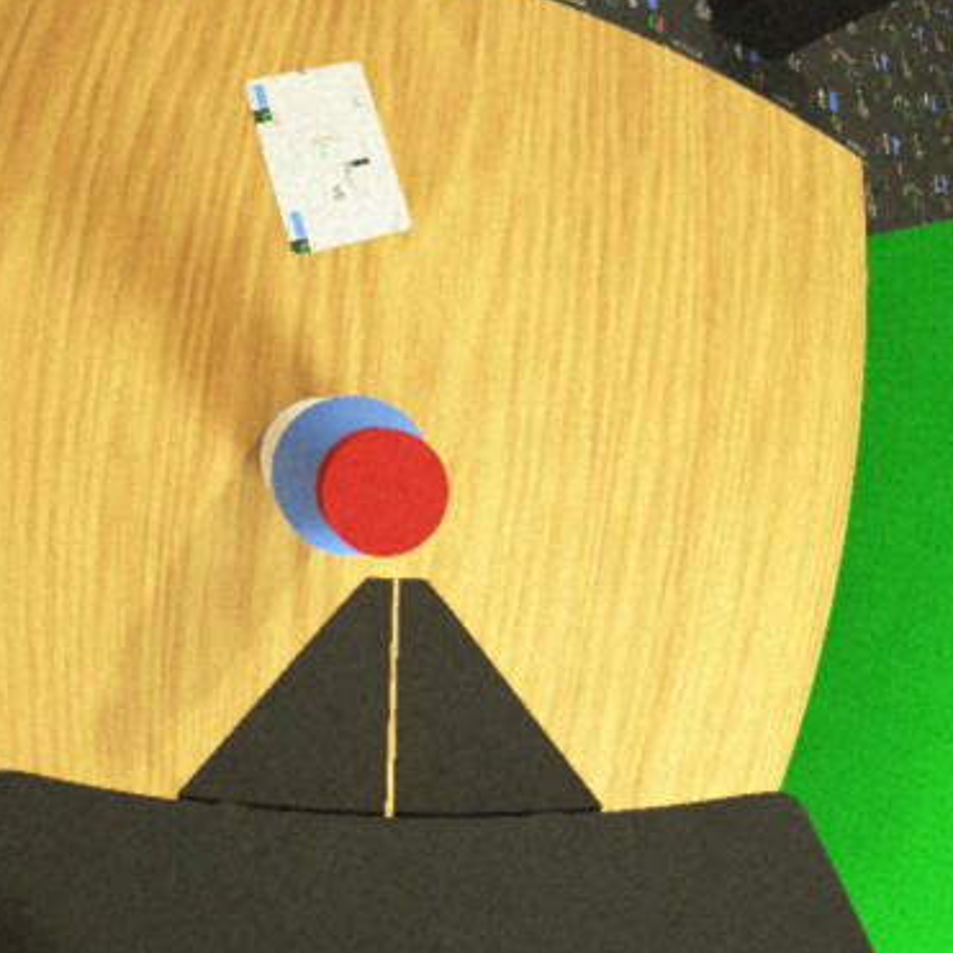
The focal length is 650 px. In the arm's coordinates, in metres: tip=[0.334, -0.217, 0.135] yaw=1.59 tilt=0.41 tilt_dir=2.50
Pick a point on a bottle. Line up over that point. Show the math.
Bottle: pixel (360, 479)
Spot straight below the gripper: (352, 541)
Offset right in the image ≈ -0.003 m
Offset up in the image ≈ 0.018 m
Image right, in the arm's axes = (cos(yaw), sin(yaw)) = (cos(1.59), sin(1.59)) = (-0.019, 1.000)
Image up, in the arm's axes = (-sin(yaw), cos(yaw)) = (-1.000, -0.019)
Move = offset right × image right + offset up × image up = -0.003 × (-0.019, 1.000) + 0.018 × (-1.000, -0.019) = (-0.018, -0.003) m
Goal = tip + move = (0.334, -0.217) + (-0.018, -0.003) = (0.316, -0.220) m
Distance to move = √((-0.018)² + (-0.003)²) = 0.018 m
Lined up before the move (within 0.02 m)? 0.018 < 0.02, so yes
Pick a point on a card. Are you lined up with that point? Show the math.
Card: pixel (327, 157)
Spot straight below the gripper: (352, 541)
Offset right in the image ≈ 0.005 m (as if seen from straight overhead; perspective puts the point's pixel left of the landing spot)
Offset up in the image ≈ 0.145 m
Image right, in the arm's axes = (cos(yaw), sin(yaw)) = (cos(1.59), sin(1.59)) = (-0.019, 1.000)
Image up, in the arm's axes = (-sin(yaw), cos(yaw)) = (-1.000, -0.019)
Move = offset right × image right + offset up × image up = 0.005 × (-0.019, 1.000) + 0.145 × (-1.000, -0.019) = (-0.145, 0.002) m
Goal = tip + move = (0.334, -0.217) + (-0.145, 0.002) = (0.189, -0.215) m
Distance to move = √((-0.145)² + 0.002²) = 0.145 m
Lined up (within 0.02 m)? 0.145 ≥ 0.02, so no
